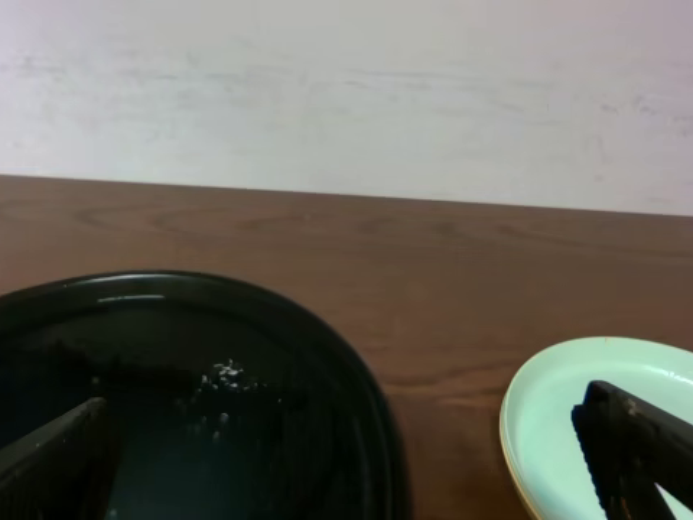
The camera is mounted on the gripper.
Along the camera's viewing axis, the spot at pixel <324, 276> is 0.451 m out.
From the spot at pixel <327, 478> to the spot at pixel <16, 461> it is 0.218 m.
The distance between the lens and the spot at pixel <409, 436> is 0.297 m.
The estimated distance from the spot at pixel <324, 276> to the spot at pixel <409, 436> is 0.191 m.
